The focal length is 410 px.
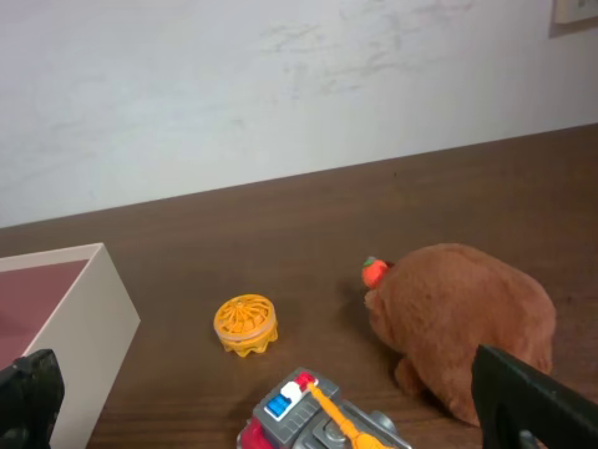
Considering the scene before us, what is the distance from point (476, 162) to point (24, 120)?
64.9 centimetres

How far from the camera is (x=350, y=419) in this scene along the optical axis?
19.3 centimetres

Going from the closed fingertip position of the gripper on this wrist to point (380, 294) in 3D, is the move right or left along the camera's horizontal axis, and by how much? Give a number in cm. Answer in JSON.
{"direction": "right", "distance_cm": 6.6}

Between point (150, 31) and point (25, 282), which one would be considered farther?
point (150, 31)

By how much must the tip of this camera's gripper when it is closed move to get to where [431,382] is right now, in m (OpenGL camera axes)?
(0.089, -0.060, -0.158)

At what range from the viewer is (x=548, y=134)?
1.985 ft

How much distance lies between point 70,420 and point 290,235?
0.290m

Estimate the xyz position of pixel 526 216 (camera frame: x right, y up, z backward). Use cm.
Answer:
(23.0, 0.8, -43.7)

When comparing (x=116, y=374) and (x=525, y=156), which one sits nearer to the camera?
(x=116, y=374)

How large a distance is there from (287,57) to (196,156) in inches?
7.69

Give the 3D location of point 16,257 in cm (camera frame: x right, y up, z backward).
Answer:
(-26.1, -3.1, -34.6)

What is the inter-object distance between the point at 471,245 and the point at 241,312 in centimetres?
23.4

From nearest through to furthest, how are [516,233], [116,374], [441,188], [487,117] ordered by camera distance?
[116,374], [516,233], [441,188], [487,117]

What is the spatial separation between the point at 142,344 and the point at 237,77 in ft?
1.228

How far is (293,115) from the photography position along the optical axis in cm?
58.4

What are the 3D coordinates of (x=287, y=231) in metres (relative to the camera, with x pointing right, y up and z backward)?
(-0.016, -0.008, -0.489)

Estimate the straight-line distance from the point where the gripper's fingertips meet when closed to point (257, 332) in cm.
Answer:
22.9

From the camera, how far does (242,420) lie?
27.7 centimetres

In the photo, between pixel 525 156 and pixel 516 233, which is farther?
pixel 525 156

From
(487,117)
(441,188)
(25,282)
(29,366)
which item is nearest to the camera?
(29,366)

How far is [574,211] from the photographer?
43.2 cm

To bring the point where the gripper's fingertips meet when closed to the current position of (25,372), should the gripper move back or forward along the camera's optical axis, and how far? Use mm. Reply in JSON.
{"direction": "back", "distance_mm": 19}

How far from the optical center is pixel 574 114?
0.603 metres

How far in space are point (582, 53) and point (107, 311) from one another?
2.137 feet

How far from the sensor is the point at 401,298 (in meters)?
0.265

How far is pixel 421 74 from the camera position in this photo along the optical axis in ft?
1.856

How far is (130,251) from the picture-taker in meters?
0.507
